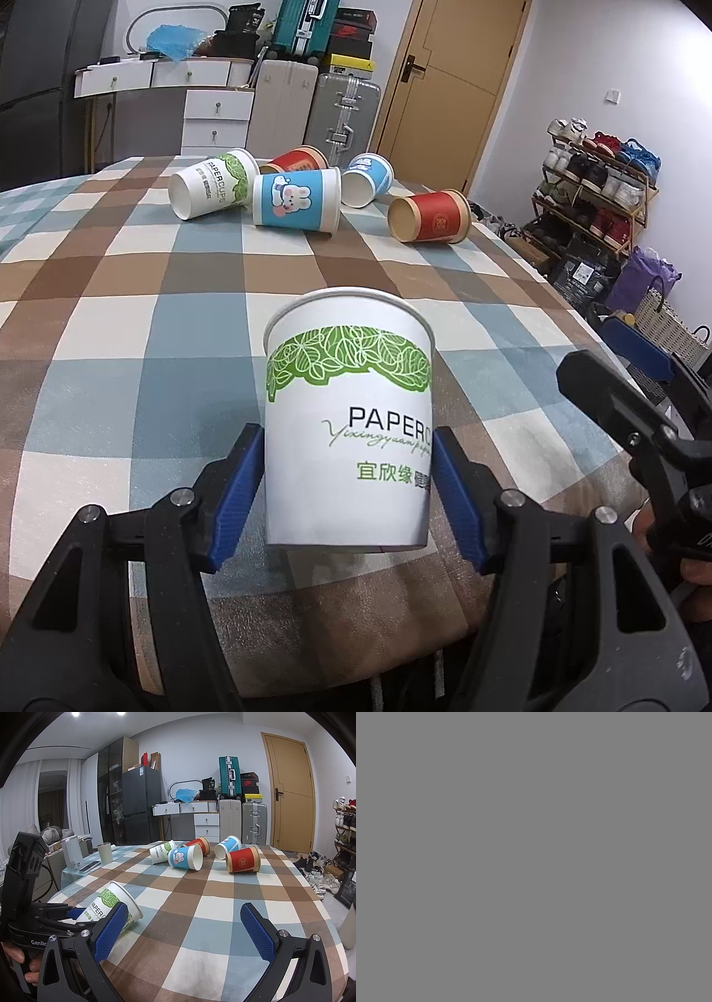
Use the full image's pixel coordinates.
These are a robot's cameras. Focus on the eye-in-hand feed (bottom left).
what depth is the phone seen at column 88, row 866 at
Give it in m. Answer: 0.745 m
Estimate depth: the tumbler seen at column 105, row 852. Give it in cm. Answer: 68.4 cm
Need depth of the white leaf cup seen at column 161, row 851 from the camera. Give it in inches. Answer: 17.0 in
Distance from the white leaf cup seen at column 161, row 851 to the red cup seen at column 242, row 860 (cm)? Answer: 24.8 cm
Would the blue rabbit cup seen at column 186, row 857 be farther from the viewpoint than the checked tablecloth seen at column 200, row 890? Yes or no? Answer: yes
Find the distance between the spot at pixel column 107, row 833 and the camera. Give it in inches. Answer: 100.4 in
